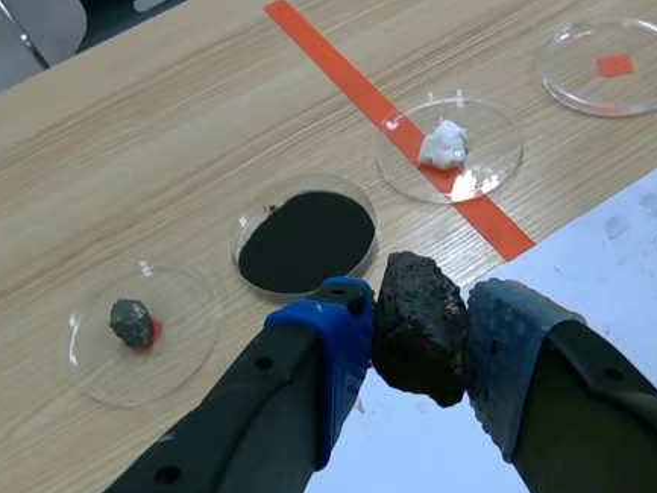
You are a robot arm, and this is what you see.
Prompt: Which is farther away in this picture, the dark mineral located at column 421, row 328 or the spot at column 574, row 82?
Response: The spot at column 574, row 82 lies farther out.

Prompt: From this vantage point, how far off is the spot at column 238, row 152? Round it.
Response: The depth is 40cm.

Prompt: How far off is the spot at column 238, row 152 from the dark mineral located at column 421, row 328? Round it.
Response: Approximately 30cm.

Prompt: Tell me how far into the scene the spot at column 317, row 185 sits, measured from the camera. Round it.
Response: The spot at column 317, row 185 sits about 37cm away.

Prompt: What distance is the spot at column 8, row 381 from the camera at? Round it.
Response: It's 33cm away.

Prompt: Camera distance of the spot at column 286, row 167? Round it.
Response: About 39cm.

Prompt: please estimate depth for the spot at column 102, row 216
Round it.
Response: Its depth is about 39cm.

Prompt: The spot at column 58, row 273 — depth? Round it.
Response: That's 37cm.

